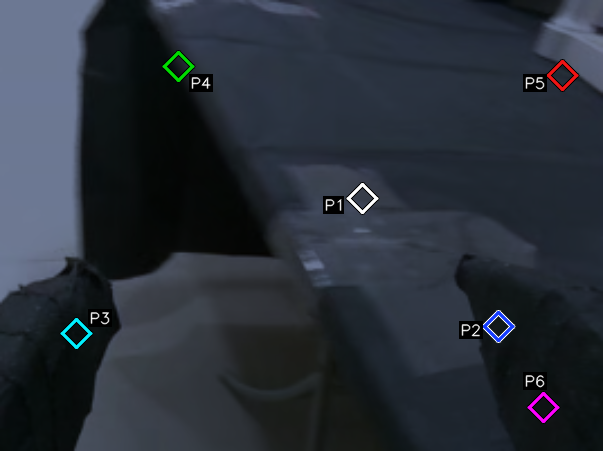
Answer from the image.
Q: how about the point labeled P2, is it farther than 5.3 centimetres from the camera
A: Yes.
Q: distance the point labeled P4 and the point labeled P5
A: roughly 42.8 centimetres
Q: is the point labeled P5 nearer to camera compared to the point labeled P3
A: No.
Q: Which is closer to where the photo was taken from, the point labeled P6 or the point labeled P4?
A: I'd say the point labeled P6.
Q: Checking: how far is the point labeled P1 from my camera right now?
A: 31.3 centimetres, roughly.
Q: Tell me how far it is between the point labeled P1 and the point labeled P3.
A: ~24.2 centimetres
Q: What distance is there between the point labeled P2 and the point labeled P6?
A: That's roughly 1.6 centimetres.
